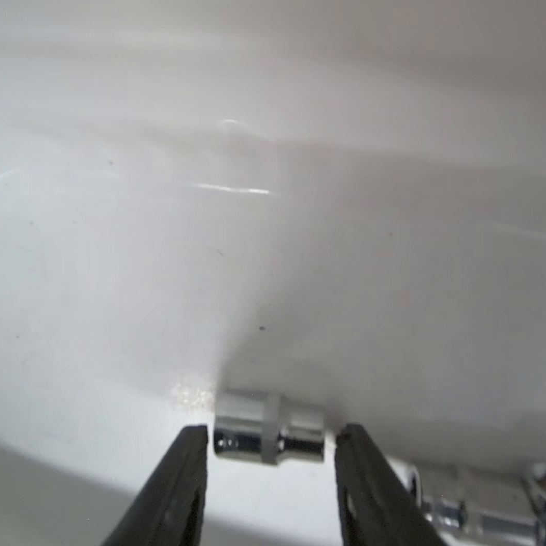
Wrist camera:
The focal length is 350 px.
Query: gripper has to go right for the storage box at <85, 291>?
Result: no
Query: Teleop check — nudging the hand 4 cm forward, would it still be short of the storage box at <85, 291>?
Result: no
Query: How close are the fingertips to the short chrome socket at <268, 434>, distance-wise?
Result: around 8 mm
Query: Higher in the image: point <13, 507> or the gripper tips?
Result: the gripper tips
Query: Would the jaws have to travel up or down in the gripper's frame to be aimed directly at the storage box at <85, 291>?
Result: up
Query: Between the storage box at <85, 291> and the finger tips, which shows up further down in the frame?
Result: the finger tips
